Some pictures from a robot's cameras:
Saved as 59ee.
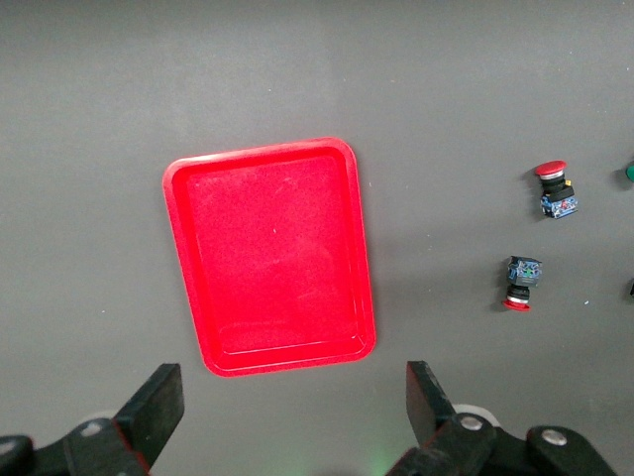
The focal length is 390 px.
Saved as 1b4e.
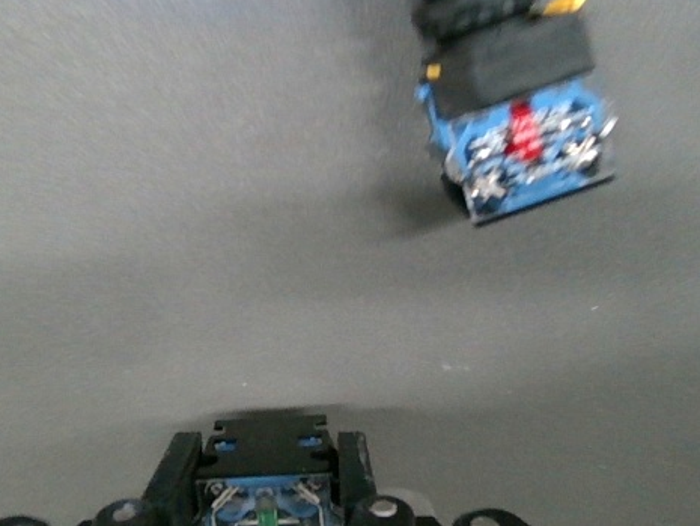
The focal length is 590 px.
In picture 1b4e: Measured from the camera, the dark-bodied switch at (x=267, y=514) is 0.131 m away.
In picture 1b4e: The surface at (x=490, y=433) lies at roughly 0.181 m from the camera.
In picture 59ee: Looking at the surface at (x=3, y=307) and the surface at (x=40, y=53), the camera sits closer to the surface at (x=40, y=53).
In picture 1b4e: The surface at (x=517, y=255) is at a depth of 0.167 m.
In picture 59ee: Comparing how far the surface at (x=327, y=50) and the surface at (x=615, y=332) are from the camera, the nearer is the surface at (x=327, y=50).
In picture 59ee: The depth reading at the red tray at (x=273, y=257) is 0.570 m.
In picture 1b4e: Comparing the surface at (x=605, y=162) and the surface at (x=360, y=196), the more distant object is the surface at (x=360, y=196).
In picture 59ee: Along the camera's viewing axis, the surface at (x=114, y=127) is 0.525 m out.
